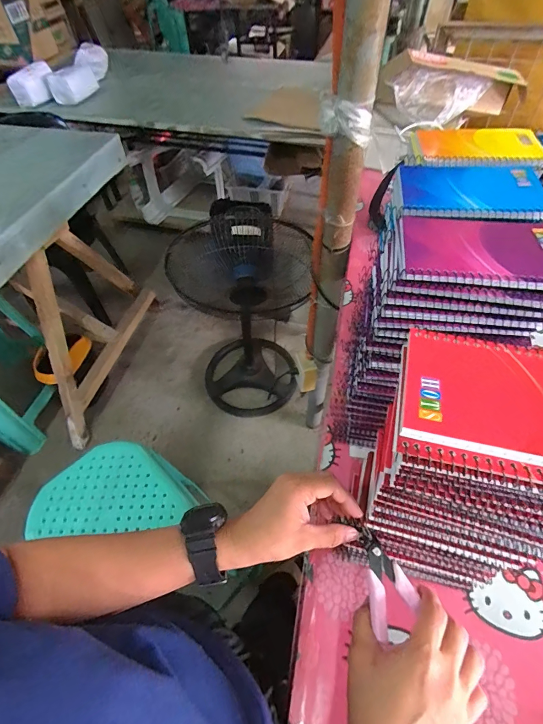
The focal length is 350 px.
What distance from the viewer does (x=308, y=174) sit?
1492 millimetres

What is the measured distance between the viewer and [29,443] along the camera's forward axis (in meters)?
1.367

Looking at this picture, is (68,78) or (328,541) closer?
(328,541)

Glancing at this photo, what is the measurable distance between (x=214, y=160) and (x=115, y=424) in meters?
1.424

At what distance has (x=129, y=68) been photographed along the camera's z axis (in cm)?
169.5

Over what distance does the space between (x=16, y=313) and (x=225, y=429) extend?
36.38 inches

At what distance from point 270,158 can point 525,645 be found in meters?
1.642

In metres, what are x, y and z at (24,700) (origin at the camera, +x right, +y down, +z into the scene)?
(-0.109, 0.150, 0.154)

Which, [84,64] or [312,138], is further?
[84,64]

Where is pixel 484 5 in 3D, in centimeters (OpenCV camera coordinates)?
(56.6, -94.5, 95.7)

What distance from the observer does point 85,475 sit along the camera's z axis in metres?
0.744

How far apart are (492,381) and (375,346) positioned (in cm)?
13.1

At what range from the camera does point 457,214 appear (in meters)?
0.336

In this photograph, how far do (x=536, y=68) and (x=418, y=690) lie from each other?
4.340 feet

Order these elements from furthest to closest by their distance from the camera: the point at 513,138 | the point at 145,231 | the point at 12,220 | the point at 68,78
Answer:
the point at 145,231
the point at 68,78
the point at 12,220
the point at 513,138

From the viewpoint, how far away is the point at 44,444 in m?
1.387

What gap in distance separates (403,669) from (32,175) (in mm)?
1324

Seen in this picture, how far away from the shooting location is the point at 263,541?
309 millimetres

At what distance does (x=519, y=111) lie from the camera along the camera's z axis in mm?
990

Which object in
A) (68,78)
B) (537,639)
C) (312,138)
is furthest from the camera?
(68,78)

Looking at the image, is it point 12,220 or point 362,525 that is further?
point 12,220

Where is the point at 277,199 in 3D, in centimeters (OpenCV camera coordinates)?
(3.5, -92.2, 204.3)

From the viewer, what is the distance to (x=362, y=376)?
1.275ft
